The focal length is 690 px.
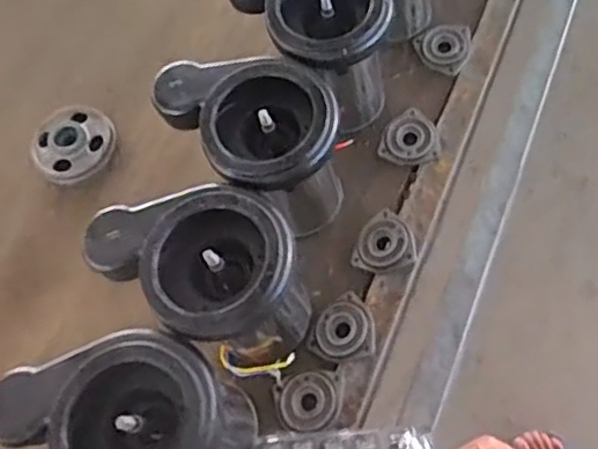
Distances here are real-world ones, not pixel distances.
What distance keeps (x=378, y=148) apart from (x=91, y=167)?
32.7 centimetres

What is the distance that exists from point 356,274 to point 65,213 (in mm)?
336

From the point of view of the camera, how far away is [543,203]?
5.147ft

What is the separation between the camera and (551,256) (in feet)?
5.032

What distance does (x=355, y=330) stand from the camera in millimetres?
704

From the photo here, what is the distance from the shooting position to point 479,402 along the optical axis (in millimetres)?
1509

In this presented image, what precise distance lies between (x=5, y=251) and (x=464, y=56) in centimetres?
56.1

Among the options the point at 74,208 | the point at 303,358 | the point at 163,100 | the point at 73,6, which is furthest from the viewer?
the point at 73,6

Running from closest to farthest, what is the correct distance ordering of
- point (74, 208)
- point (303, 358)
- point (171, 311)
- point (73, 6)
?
point (171, 311), point (303, 358), point (74, 208), point (73, 6)

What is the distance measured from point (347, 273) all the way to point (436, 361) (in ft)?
0.433

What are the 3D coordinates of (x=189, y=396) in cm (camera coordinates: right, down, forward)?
(-7.4, 12.0, 52.9)

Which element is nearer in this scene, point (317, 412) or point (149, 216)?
point (149, 216)

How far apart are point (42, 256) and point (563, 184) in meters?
1.186

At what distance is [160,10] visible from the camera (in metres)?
0.878

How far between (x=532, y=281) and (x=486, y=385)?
0.249m

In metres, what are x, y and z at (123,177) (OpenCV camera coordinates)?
(-0.196, -0.057, 0.830)

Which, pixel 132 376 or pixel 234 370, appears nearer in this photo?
pixel 132 376

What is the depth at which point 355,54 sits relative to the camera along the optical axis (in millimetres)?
618

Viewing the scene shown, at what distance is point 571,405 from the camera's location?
1.472 metres

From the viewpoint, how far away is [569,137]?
157.6 cm

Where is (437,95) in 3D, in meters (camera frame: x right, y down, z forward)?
(0.162, -0.150, 0.779)

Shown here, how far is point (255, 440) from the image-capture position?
680 millimetres

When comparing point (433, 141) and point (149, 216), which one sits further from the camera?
point (433, 141)
